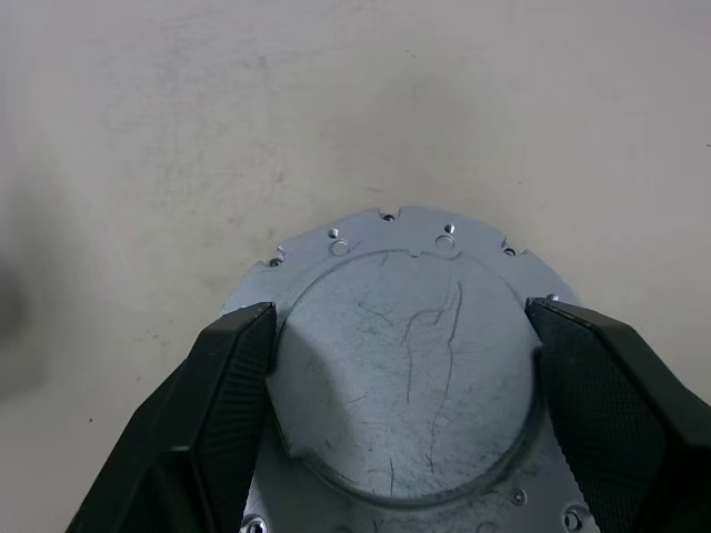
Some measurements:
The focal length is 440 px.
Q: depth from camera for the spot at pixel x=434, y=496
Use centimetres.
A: 8cm.
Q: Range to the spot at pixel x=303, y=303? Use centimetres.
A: 10cm.
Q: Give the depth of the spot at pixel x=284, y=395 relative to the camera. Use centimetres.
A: 9cm.
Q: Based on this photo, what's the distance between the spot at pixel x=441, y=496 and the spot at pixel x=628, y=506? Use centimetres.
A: 3cm.
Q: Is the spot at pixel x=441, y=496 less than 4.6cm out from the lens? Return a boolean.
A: False
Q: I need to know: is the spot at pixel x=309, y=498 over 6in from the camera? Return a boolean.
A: False
